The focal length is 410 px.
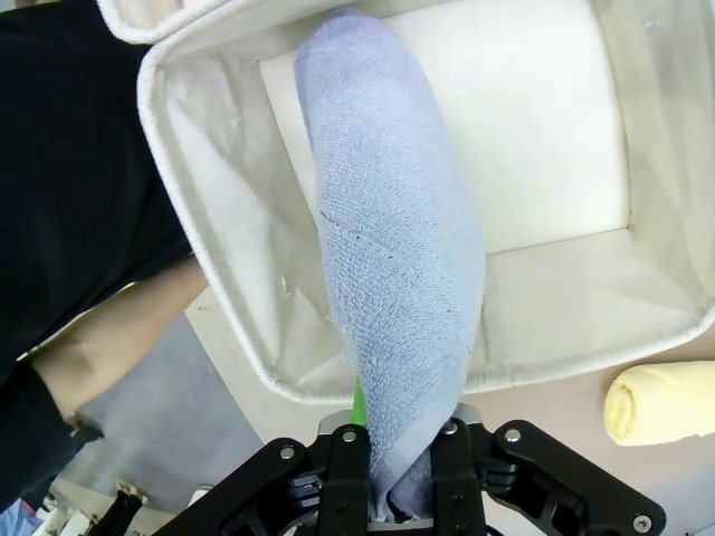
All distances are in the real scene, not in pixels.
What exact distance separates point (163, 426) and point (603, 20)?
199.2 cm

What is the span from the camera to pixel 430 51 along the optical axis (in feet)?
0.81

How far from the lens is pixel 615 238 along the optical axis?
27.0cm

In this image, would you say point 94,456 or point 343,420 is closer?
point 343,420

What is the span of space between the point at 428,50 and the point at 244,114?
0.13 metres

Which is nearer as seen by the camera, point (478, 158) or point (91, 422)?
point (478, 158)

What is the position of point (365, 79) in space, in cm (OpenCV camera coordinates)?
(0.6, -7.6, 14.3)

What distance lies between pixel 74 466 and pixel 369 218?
2.96 metres

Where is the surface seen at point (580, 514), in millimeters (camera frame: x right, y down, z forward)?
(53, 54, 71)

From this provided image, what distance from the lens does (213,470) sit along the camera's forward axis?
1.79 metres

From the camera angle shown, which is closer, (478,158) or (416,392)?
(416,392)

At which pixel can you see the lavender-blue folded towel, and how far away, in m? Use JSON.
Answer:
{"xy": [396, 257], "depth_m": 0.122}

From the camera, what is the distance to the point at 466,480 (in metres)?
0.08

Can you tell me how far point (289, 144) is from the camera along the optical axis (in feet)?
0.93

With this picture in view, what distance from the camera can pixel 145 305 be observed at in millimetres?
356

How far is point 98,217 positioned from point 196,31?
0.567 ft

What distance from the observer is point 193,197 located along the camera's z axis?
0.20 meters

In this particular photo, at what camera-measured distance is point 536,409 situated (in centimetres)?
39.7
